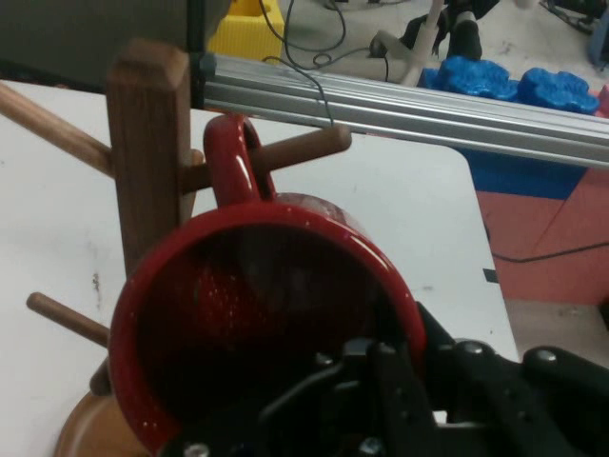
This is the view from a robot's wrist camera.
<question>Camera distance of the red mug near (256, 314), in centimeters?</question>
<answer>21.1 cm</answer>
<question>Would you say the peg near (294, 148) sits under 50 cm away from the camera? Yes or no?</question>
<answer>Yes</answer>
<question>Depth ordering question: the point at (303, 146) in front of the point at (382, 262) relative to the camera? Yes or no?</question>
<answer>No</answer>
<question>Next: the point at (254, 248) or the point at (91, 277), which is closer to the camera?</question>
<answer>The point at (254, 248)</answer>
<question>How far away does the point at (442, 115) sit from the point where this was shot, in centimeters?</question>
<answer>88.1 cm</answer>
<question>Does the point at (197, 341) appear closer to the camera than the point at (13, 226) in this picture? Yes or no?</question>
<answer>Yes</answer>
